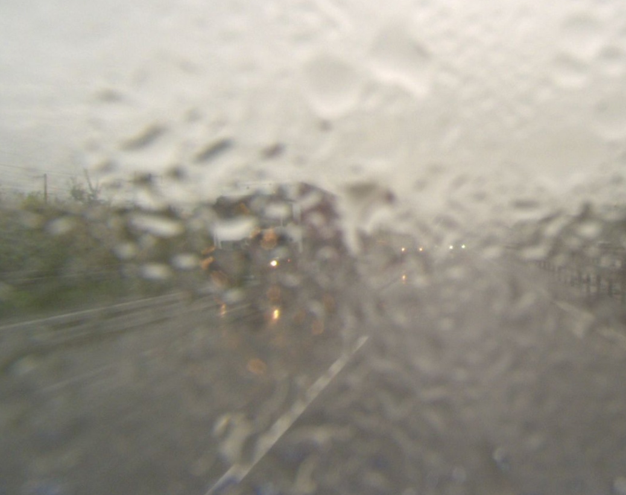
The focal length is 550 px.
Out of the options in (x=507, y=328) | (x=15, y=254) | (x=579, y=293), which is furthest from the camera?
(x=15, y=254)

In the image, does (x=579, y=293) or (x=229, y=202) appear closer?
(x=579, y=293)

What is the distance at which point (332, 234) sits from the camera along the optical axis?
27.6 meters

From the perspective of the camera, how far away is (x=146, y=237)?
33.3 meters

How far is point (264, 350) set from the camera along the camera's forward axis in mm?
8830

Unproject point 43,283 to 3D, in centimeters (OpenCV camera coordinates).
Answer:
(-746, 106, 1883)

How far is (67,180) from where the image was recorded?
3404 centimetres

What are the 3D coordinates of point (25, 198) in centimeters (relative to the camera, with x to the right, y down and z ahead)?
(-1260, -230, 2999)

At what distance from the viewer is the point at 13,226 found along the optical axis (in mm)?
27542

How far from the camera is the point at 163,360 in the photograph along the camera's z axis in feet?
28.0

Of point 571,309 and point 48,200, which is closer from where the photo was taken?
point 571,309

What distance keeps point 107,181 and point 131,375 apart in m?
30.4

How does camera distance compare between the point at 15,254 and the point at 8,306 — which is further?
the point at 15,254

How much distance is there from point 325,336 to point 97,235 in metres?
24.0

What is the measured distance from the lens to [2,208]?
28.6 meters

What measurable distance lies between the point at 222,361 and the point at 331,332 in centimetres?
232

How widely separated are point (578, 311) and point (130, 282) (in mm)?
17335

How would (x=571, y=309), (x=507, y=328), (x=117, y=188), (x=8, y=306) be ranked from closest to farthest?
(x=507, y=328)
(x=571, y=309)
(x=8, y=306)
(x=117, y=188)

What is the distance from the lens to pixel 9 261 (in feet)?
74.3

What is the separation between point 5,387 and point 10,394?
0.15 meters

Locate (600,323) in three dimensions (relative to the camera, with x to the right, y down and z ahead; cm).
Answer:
(548, 145, 941)

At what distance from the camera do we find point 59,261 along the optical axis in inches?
973

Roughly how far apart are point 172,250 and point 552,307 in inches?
1056
